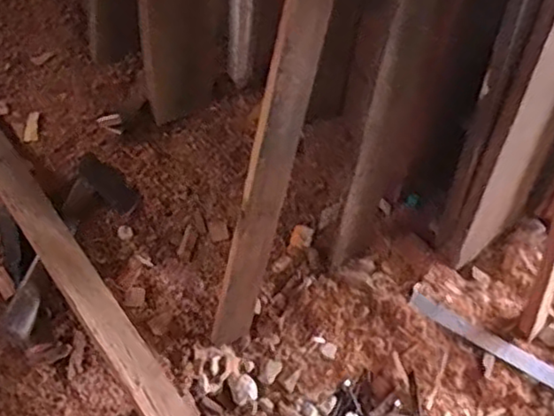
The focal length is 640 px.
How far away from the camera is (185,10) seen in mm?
995

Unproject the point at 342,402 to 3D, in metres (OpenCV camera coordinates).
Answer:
(0.081, 0.259, 0.889)

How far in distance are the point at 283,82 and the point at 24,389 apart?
503 mm

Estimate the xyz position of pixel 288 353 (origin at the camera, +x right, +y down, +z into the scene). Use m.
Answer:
(0.012, 0.202, 0.911)

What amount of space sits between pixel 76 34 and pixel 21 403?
0.545 metres

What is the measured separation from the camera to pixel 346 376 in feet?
2.972

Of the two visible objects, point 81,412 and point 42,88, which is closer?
point 81,412

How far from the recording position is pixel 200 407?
846 mm

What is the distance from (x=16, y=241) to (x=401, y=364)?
552mm

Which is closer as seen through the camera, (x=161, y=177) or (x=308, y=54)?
(x=308, y=54)

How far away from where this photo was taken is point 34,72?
94.7 cm

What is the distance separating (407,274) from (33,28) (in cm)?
68.2

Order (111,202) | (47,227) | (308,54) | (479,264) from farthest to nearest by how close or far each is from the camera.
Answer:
1. (479,264)
2. (111,202)
3. (47,227)
4. (308,54)

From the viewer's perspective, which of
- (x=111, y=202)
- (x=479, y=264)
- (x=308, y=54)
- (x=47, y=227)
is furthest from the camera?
(x=479, y=264)

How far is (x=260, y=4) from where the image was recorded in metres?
0.994

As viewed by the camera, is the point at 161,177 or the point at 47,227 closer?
the point at 47,227

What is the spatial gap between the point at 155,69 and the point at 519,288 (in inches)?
25.16

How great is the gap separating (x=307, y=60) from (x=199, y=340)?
41.3 cm

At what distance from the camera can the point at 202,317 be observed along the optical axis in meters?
0.920

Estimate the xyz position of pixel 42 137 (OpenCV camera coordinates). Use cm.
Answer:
(-34.8, -10.5, 91.1)

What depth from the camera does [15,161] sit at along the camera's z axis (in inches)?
33.10

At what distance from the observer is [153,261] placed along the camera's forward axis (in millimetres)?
915

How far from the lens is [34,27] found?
0.946 meters
